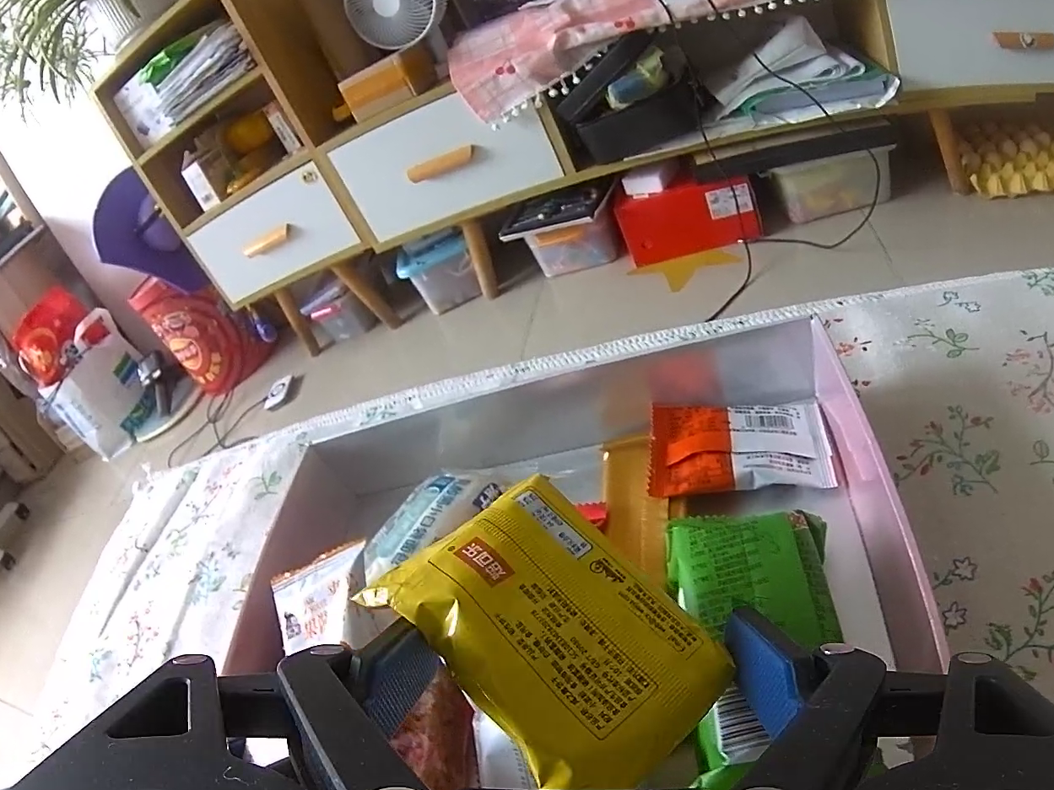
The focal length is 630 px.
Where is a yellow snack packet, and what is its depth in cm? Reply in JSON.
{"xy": [545, 625], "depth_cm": 11.9}
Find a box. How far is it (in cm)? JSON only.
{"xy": [690, 217], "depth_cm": 94.0}
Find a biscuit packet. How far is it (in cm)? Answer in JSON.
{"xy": [705, 450], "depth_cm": 24.2}
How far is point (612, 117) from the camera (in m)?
0.81
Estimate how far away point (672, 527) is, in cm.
20.1
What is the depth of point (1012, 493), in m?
0.20
